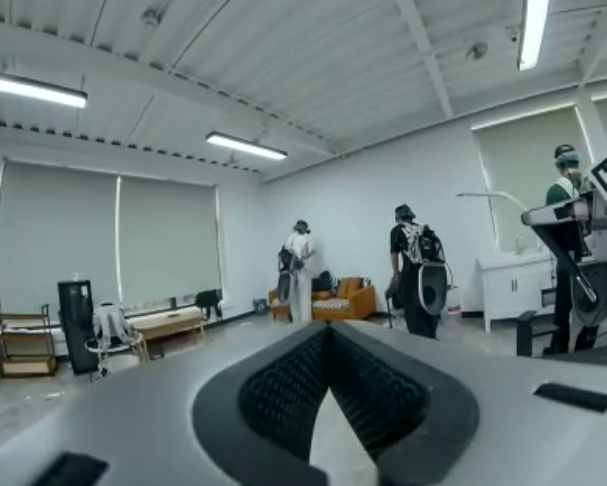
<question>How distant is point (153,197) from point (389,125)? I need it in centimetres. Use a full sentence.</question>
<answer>The distance separating point (389,125) and point (153,197) is roughly 413 cm.</answer>
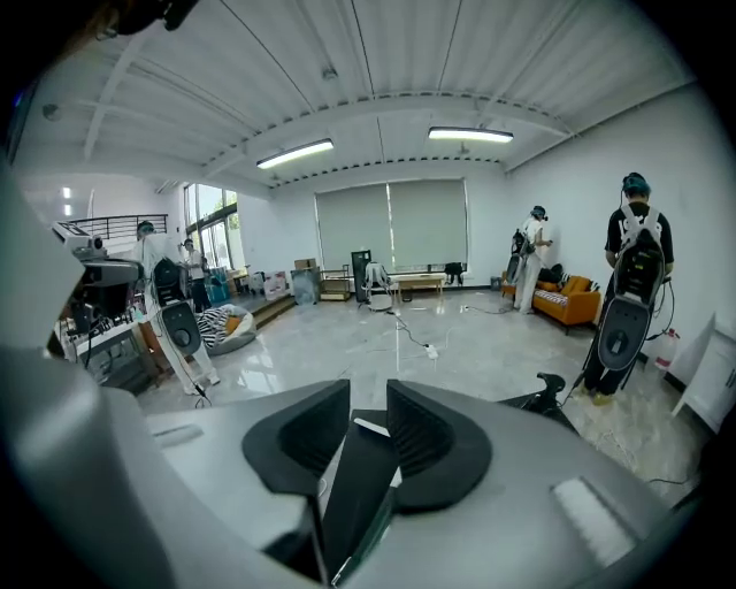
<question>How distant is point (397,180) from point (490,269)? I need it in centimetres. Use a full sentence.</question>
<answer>The distance separating point (490,269) and point (397,180) is roughly 313 cm.</answer>
